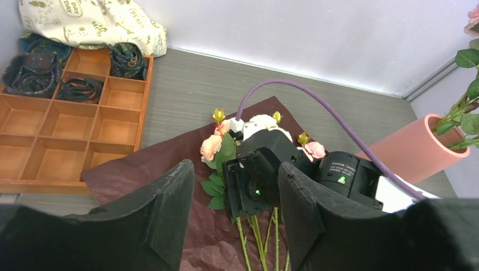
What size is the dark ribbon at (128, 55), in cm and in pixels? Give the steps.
Physical span ~ 8.4 cm
Edges: (128, 42), (128, 78)
Apparent span = 78 - 42 = 36 px
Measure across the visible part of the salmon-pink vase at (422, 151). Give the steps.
Physical span ~ 9.3 cm
Edges: (407, 125), (435, 173)
Apparent span = sqrt((435 - 407)**2 + (173 - 125)**2) = 56 px
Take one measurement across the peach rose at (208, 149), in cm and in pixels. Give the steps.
Physical span ~ 5.7 cm
Edges: (204, 159), (216, 135)
Apparent span = sqrt((216 - 204)**2 + (159 - 135)**2) = 27 px
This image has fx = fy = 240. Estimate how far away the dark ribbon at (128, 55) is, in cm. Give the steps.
Distance from the camera = focal length * physical span / apparent span = 240 * 8.4 / 36 = 56.0 cm
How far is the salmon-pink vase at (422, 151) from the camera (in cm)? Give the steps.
Distance from the camera = focal length * physical span / apparent span = 240 * 9.3 / 56 = 39.9 cm
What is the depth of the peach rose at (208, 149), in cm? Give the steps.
Distance from the camera = focal length * physical span / apparent span = 240 * 5.7 / 27 = 50.7 cm
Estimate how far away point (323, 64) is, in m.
0.808
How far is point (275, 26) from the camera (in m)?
0.686
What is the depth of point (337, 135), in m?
0.724
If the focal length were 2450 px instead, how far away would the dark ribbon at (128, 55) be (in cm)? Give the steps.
Distance from the camera = focal length * physical span / apparent span = 2450 * 8.4 / 36 = 571.7 cm
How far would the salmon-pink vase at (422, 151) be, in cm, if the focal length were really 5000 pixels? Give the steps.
Distance from the camera = focal length * physical span / apparent span = 5000 * 9.3 / 56 = 830.4 cm
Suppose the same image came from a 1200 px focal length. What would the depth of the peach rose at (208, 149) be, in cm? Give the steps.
Distance from the camera = focal length * physical span / apparent span = 1200 * 5.7 / 27 = 253.3 cm
